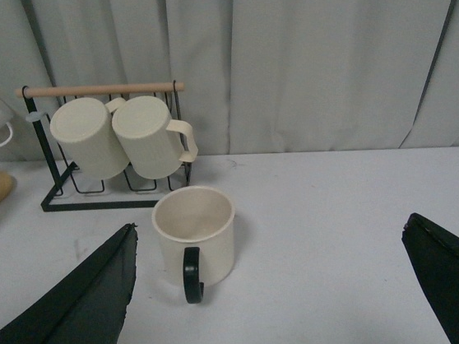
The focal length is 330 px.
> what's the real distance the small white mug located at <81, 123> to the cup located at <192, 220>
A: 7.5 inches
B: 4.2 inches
A
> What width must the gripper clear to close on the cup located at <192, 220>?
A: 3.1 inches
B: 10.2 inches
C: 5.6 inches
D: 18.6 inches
A
